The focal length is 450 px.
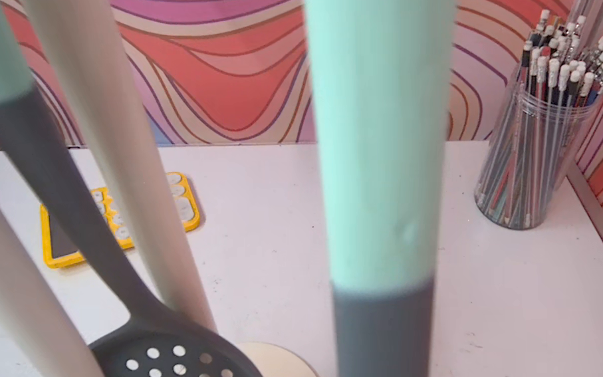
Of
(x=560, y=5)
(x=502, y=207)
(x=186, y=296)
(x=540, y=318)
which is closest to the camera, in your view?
(x=186, y=296)

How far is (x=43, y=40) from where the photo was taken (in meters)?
0.141

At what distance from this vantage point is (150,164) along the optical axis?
17.1 centimetres

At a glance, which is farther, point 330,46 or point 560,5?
point 560,5

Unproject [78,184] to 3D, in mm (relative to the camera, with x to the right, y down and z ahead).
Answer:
(-56, 0, 128)

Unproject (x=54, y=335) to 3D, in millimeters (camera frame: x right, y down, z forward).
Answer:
(-72, 42, 147)

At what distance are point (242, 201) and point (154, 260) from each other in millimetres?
329

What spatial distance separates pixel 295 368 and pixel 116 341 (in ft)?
0.644

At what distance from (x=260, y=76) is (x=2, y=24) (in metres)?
0.511

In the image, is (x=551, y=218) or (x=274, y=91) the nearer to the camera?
(x=551, y=218)

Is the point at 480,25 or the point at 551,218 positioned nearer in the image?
the point at 551,218

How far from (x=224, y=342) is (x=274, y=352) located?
0.624ft

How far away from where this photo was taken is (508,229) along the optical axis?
0.469 meters

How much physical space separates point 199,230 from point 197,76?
0.671 ft

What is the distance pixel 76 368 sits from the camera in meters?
0.157

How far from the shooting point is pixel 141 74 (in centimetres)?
60.3

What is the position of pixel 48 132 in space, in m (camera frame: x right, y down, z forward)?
(-0.056, -0.011, 0.114)

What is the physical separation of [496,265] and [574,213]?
0.433ft

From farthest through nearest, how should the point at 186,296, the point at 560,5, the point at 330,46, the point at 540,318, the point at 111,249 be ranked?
the point at 560,5 > the point at 540,318 > the point at 186,296 > the point at 111,249 > the point at 330,46

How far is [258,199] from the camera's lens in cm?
52.1

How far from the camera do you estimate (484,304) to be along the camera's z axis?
1.337 ft

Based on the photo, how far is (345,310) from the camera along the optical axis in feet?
0.176

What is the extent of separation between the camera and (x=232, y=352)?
0.701 ft
